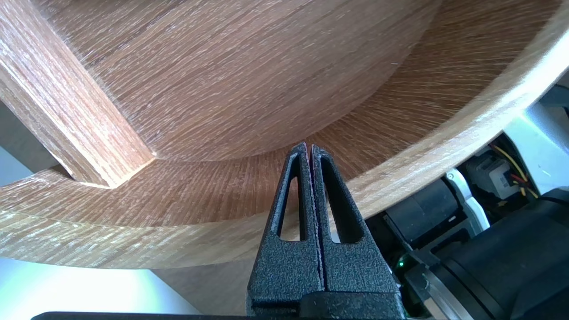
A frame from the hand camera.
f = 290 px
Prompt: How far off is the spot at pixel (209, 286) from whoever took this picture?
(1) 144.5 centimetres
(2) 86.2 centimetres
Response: (2)

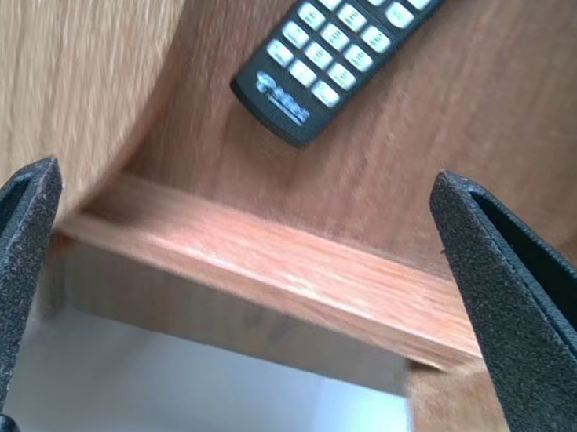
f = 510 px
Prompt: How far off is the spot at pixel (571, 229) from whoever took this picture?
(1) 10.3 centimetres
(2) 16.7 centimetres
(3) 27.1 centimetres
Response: (3)

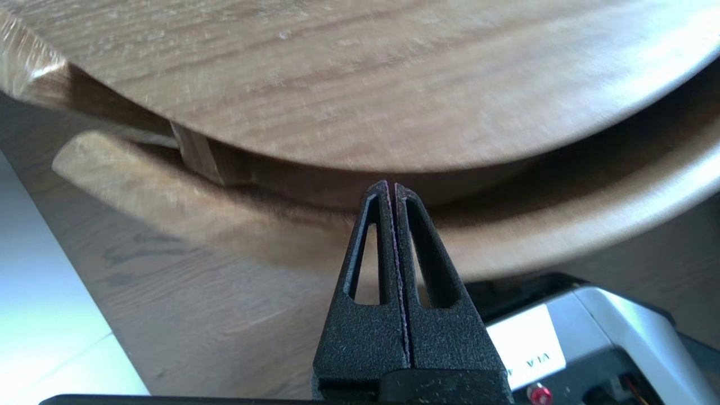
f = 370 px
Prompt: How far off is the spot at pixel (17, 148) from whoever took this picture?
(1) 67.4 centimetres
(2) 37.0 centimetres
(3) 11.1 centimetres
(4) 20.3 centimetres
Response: (1)

